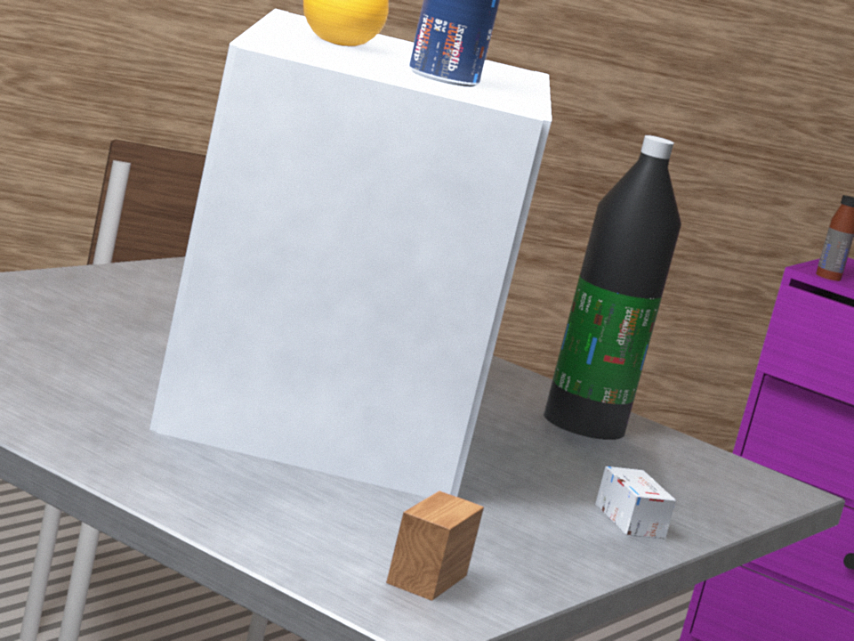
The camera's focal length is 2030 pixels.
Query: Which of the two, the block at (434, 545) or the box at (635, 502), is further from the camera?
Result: the box
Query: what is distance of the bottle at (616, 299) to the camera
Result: about 2.06m
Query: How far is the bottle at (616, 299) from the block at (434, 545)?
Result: about 0.56m
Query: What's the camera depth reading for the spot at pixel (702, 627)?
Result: about 3.54m
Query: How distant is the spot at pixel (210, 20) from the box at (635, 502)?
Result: about 2.52m
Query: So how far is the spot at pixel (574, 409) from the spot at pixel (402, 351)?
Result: about 0.37m
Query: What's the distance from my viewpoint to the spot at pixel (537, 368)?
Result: about 4.56m
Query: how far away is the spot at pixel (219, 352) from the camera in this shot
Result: about 1.78m
